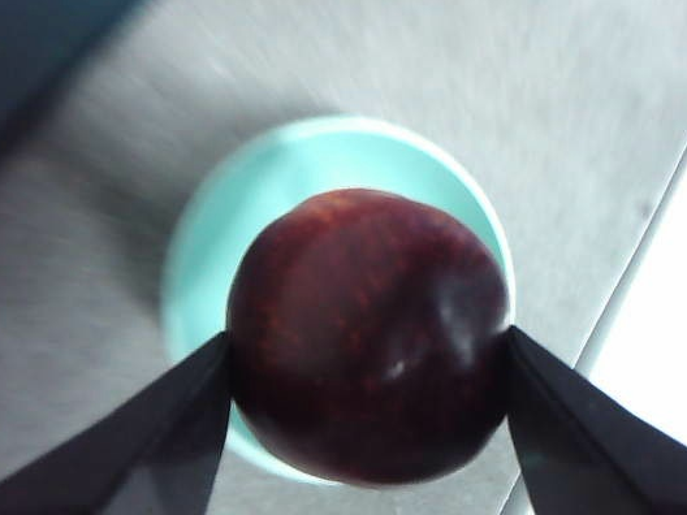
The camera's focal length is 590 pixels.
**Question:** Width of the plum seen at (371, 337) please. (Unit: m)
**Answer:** I'd put it at 0.050 m.

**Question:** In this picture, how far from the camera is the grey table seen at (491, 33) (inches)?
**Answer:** Looks like 11.8 in.

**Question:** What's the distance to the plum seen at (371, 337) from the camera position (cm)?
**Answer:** Maybe 9.7 cm.

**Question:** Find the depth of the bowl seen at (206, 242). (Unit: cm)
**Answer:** I'd estimate 20.8 cm.

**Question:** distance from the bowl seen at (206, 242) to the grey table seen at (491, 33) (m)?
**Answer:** It's about 0.181 m.

